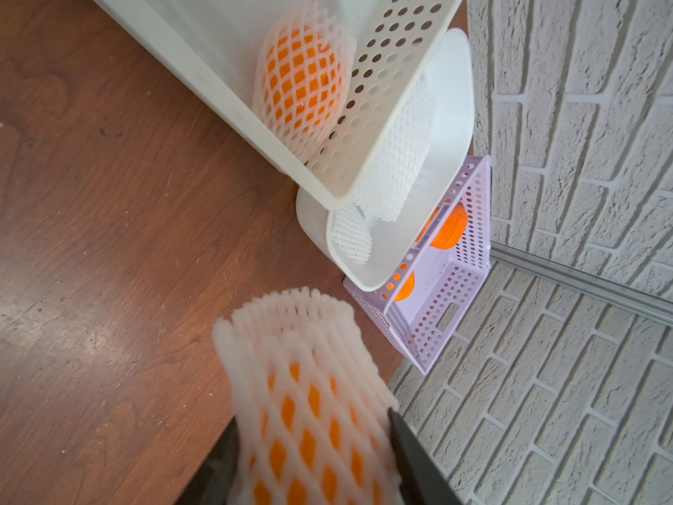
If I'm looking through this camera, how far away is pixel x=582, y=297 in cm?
66.8 cm.
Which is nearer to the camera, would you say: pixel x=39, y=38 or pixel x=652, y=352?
Pixel x=39, y=38.
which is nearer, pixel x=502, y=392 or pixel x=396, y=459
Pixel x=396, y=459.
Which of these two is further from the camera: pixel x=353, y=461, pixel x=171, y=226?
Pixel x=171, y=226.
